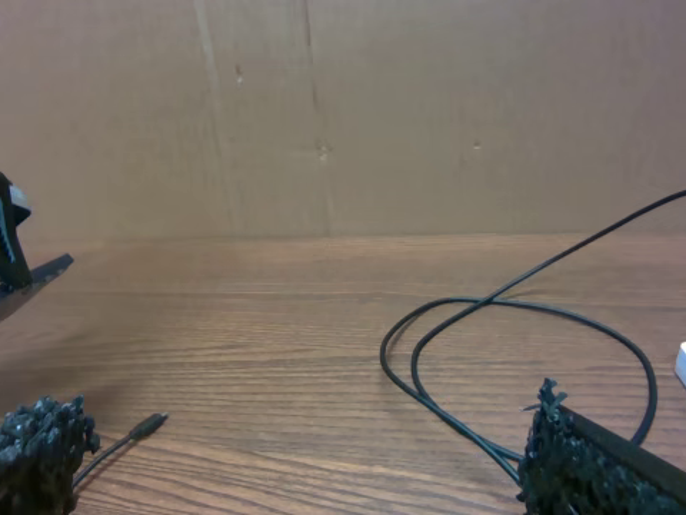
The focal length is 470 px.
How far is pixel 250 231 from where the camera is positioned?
68.3 centimetres

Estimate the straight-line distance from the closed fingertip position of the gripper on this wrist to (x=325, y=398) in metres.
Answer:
0.282

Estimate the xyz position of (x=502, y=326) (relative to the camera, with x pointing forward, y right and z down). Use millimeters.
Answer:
(430, 143, 63)

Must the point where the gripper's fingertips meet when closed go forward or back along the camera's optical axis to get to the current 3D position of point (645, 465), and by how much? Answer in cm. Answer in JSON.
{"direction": "back", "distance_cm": 2.5}

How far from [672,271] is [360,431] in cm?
37.2

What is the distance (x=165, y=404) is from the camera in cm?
37.5

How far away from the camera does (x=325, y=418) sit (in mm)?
347

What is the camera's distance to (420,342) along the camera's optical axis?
0.418 metres

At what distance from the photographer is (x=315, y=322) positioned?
0.464 metres

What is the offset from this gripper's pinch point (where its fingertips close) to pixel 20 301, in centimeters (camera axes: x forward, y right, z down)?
(18.8, -20.1, -0.6)

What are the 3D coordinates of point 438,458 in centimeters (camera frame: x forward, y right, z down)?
(30.8, 6.2, 13.1)

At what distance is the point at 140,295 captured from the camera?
551mm

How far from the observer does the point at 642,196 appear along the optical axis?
1.839 ft

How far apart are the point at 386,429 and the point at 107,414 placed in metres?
0.227

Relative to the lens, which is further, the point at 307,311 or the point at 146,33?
the point at 146,33

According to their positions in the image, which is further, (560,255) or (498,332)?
(560,255)

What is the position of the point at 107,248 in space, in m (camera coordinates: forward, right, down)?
(0.709, -0.373, -0.015)

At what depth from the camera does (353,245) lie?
0.626m

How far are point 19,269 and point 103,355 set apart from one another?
20.6 centimetres

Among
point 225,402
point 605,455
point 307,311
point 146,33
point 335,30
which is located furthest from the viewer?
point 146,33

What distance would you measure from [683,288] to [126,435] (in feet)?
1.681

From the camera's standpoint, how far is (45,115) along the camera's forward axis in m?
0.672

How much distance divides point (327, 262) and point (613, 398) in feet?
1.095

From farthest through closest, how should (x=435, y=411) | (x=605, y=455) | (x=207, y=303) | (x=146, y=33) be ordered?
(x=146, y=33) → (x=207, y=303) → (x=435, y=411) → (x=605, y=455)

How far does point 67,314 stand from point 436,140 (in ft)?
1.616

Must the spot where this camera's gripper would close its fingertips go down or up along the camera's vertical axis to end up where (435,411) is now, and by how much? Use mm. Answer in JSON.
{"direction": "down", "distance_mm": 77}

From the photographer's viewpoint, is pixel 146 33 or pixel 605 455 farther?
pixel 146 33
